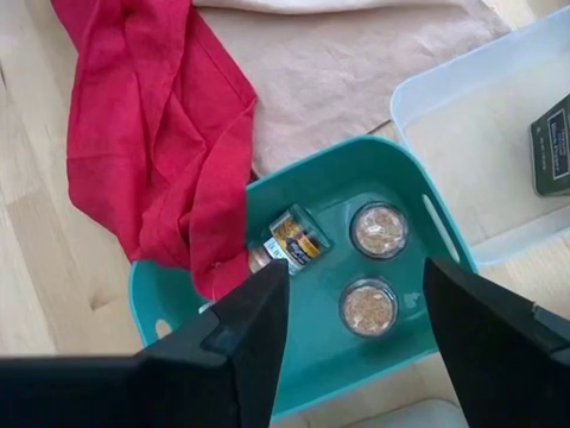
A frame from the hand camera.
The vector from the spot at (502,187) to the teal tray at (306,369) has a length of 20.6 cm.
The spot at (441,99) sits 29.8 cm from the camera.
In camera coordinates, the spot at (81,313) has a depth of 35.9 cm.
A string stretched from the spot at (396,35) to the spot at (297,325) would measure 24.9 cm.
The teal tray at (306,369) appears at a camera distance of 30.0 cm.
